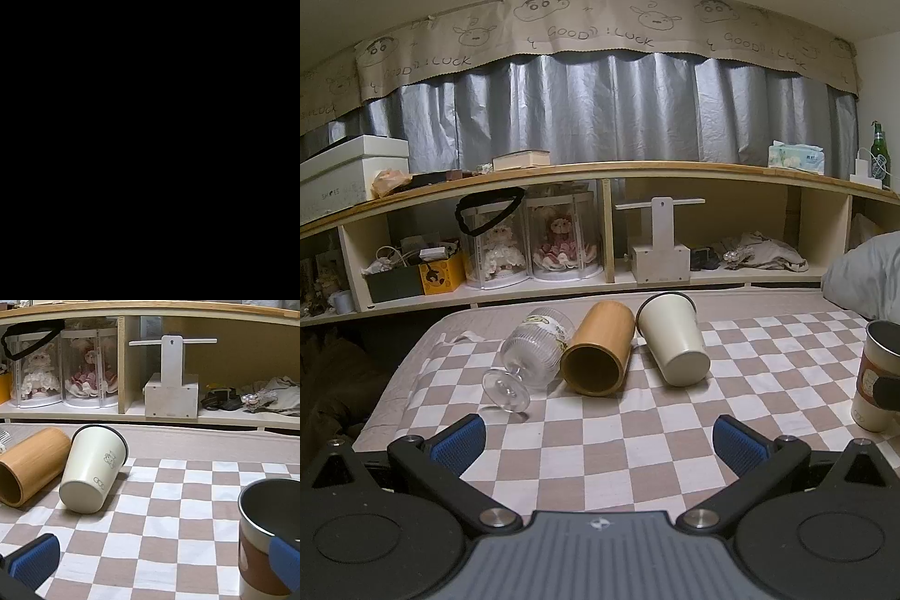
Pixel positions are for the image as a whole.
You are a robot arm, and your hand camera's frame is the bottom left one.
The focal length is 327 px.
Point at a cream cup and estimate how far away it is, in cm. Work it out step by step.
Location: (95, 469)
Opposite edges: (66, 462), (117, 476)
Size in pixels = sqrt((117 - 66)^2 + (476 - 462)^2) = 53 px
Real size ≈ 6.7 cm
Depth = focal length * real size / size in pixels = 327 * 6.7 / 53 = 41.3 cm
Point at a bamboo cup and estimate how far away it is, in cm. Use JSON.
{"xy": [27, 464], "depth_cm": 38.6}
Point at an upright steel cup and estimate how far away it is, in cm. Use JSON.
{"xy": [287, 509], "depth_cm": 27.0}
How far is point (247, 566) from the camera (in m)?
0.24
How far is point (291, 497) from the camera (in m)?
0.27
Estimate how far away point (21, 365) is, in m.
0.84
